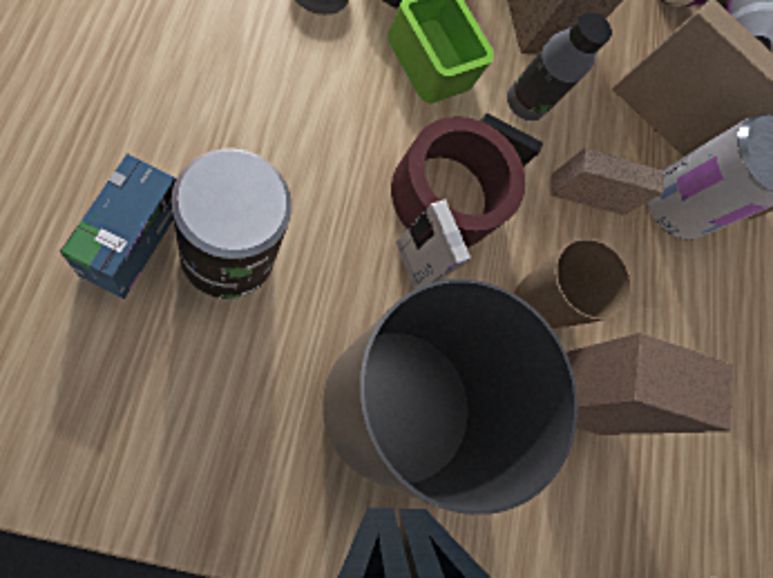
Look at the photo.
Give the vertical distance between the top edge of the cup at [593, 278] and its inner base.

7.5 cm

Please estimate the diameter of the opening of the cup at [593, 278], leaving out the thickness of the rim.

6.1 cm

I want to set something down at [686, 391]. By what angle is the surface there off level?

0 deg

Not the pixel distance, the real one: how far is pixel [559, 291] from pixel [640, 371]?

8.4 cm

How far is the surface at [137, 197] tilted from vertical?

90 deg

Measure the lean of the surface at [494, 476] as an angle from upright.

2 deg

